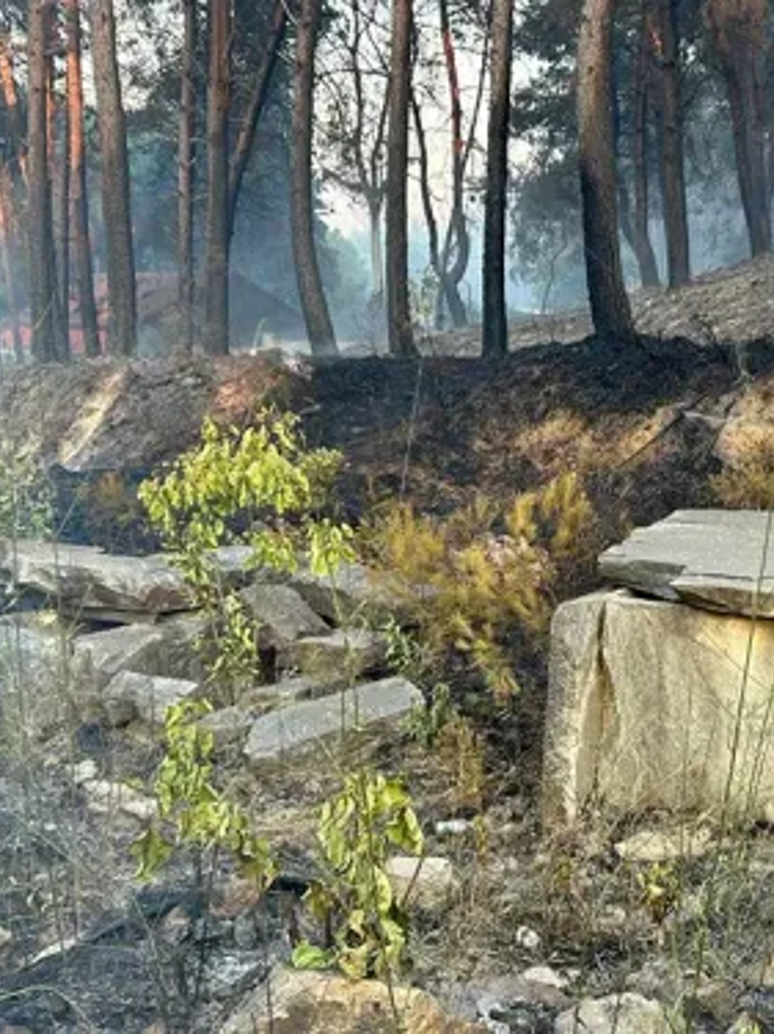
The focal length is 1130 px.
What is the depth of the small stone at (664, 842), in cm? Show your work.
Opposite edges: (613, 849), (714, 842)
Real span ≈ 32.3 cm
Apparent span = √((714 - 613)² + (849 - 842)²) = 101 px
Depth = focal length · real span / apparent span = 1130 · 32.3 / 101 = 361.4 cm
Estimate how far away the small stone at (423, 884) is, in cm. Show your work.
Opposite edges: (390, 884), (459, 884)
Real span ≈ 20.5 cm
Apparent span = 459 - 390 = 69 px
Depth = focal length · real span / apparent span = 1130 · 20.5 / 69 = 335.7 cm
